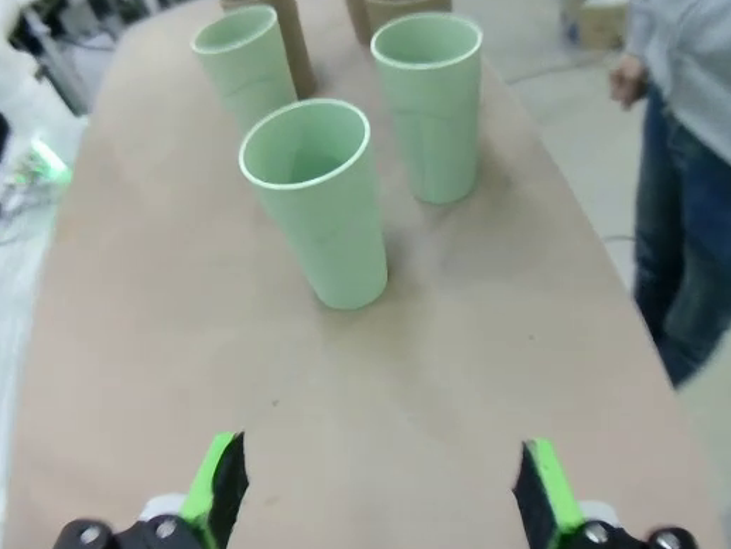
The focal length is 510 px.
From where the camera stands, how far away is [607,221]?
155.1 cm

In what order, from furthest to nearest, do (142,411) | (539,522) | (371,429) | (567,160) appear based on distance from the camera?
(567,160) → (142,411) → (371,429) → (539,522)

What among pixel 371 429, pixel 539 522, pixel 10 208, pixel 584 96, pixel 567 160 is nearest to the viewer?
pixel 539 522

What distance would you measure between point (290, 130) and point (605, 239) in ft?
4.67

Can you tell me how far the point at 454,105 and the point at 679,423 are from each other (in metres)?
0.30

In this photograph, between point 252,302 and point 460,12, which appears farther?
point 460,12

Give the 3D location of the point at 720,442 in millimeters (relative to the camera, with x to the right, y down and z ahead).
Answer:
(961, 439, 1079)

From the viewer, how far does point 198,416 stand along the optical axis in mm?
398

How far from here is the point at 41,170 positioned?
86.0cm

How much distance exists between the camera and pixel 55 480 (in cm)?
38.3

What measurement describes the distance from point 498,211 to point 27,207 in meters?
0.91

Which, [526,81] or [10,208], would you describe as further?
[526,81]

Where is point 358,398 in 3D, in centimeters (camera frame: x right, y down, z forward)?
(-0.5, 9.6, 38.5)

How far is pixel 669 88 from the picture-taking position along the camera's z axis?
0.51 metres

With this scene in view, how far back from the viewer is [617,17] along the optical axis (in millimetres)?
2031

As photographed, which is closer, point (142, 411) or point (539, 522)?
point (539, 522)

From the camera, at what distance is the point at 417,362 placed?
1.293 feet

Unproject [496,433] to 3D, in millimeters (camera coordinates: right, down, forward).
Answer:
(97, 115, 349)

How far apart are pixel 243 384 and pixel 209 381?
1.31 inches

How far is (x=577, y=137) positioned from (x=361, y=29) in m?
1.42

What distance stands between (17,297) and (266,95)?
1.957 feet

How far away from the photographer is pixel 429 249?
45.5 cm

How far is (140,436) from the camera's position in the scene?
1.300 feet
